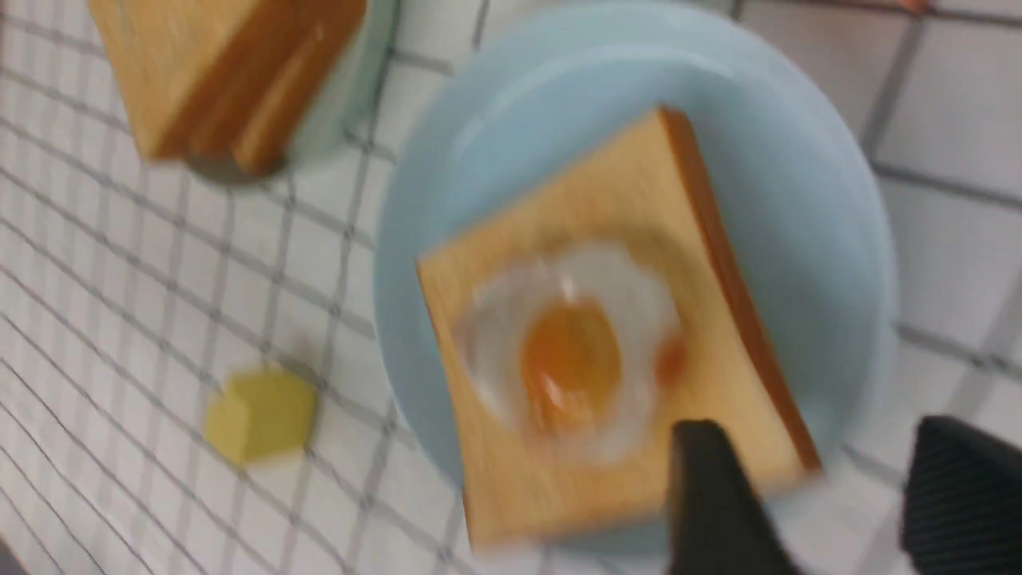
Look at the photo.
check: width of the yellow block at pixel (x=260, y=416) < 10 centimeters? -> Yep.
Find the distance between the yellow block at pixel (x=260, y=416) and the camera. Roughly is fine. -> Looks like 35 centimeters.
